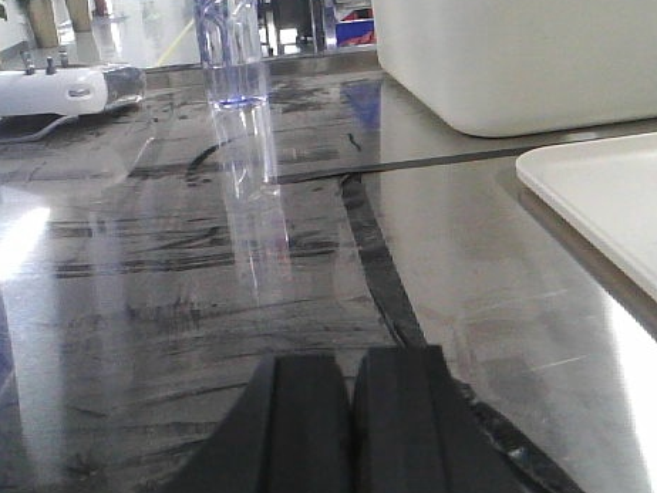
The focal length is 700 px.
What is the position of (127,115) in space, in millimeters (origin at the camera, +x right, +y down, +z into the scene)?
(-197, -129, 691)

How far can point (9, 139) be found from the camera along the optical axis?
2.051 feet

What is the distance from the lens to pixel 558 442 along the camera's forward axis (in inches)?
8.84

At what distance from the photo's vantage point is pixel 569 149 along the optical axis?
443 millimetres

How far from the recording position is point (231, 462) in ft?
0.280

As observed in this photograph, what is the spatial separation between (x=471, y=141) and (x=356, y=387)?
1.433ft

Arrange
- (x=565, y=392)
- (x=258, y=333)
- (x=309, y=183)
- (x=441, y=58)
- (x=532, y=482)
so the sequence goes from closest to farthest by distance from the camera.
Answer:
(x=532, y=482) → (x=565, y=392) → (x=258, y=333) → (x=309, y=183) → (x=441, y=58)

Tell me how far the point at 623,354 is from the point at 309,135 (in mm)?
362

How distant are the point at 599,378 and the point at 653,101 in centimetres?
33.3

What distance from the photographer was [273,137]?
0.580 metres

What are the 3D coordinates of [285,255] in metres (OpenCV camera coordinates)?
(-0.023, 0.005, 0.370)

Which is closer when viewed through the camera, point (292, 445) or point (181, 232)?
point (292, 445)

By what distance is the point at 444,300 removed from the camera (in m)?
0.311

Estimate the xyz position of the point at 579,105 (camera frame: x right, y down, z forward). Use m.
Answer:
(0.182, -0.102, 0.502)

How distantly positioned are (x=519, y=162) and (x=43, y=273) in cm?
28.0

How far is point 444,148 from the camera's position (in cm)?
50.7

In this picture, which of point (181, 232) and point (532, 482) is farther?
point (181, 232)

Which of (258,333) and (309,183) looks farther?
(309,183)

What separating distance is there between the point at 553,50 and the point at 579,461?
342 mm

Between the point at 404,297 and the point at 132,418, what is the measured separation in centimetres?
12.7

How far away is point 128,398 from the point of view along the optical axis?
0.877ft

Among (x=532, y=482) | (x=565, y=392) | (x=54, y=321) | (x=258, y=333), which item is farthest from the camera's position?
(x=54, y=321)

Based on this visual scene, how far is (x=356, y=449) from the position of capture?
3.51 inches
